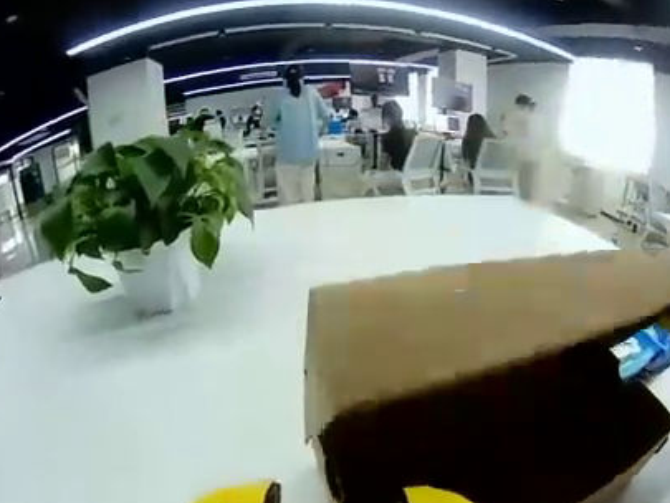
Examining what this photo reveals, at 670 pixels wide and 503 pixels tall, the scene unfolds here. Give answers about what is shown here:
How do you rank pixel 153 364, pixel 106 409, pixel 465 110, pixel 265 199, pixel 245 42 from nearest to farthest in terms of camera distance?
pixel 106 409 < pixel 153 364 < pixel 265 199 < pixel 465 110 < pixel 245 42

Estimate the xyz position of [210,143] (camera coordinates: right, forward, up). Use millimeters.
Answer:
(-207, 550, 192)

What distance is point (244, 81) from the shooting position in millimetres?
5588

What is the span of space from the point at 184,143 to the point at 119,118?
532.6 cm

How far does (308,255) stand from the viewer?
2.328ft

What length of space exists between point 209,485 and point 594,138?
556.5cm

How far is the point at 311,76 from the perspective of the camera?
18.378 feet

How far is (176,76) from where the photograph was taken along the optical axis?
5.22 metres

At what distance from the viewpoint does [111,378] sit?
0.38 meters

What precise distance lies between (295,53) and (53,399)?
6.31m

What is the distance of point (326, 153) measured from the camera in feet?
10.06

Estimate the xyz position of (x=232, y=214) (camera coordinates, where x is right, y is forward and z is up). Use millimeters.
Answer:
(-180, 601, 70)

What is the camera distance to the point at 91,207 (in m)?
0.40

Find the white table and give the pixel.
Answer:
(43, 406)

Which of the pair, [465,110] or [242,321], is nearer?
[242,321]

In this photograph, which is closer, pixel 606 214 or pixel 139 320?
pixel 139 320

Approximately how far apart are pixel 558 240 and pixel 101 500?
3.452 feet

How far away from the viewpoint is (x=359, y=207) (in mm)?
1035
